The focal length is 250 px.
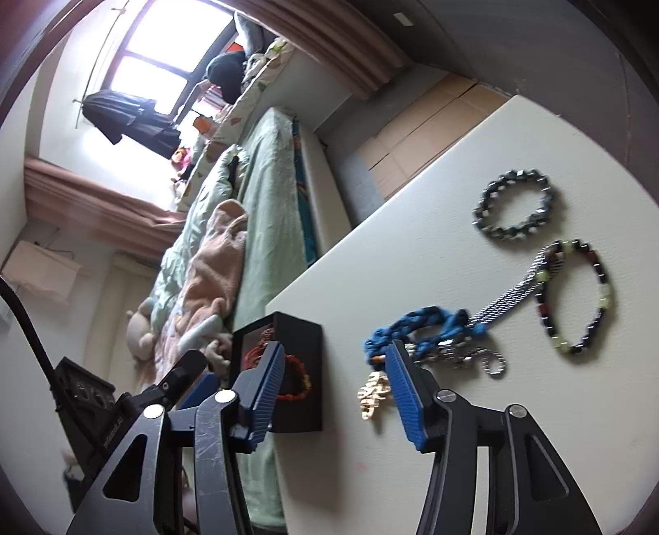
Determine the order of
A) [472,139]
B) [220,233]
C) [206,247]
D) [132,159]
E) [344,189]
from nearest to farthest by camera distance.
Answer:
[472,139]
[206,247]
[220,233]
[344,189]
[132,159]

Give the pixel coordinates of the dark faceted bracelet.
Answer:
(515, 206)

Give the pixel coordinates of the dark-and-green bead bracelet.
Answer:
[577,296]

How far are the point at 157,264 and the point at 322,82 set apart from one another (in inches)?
82.13

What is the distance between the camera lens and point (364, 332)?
0.749 ft

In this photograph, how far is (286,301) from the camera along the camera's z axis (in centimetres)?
34.7

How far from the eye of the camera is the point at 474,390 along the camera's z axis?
5.49 inches

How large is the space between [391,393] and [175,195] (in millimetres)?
2355

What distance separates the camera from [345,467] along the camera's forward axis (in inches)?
7.36

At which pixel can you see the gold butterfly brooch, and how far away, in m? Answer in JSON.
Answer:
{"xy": [373, 395], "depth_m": 0.192}

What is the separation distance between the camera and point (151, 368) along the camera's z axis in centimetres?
122.3

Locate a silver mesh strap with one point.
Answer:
(511,294)

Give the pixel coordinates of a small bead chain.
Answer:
(492, 362)

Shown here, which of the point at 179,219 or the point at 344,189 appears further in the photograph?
the point at 179,219

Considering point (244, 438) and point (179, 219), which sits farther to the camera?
point (179, 219)

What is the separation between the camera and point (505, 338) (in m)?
0.135

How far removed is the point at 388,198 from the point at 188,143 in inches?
89.47

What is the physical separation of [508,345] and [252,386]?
0.150 metres

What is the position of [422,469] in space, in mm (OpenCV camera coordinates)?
(65, 135, 140)

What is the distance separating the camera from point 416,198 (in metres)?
0.228

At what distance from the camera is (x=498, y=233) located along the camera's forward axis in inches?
5.96

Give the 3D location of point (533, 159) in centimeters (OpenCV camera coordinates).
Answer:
(16.2, -10.1, 13.9)
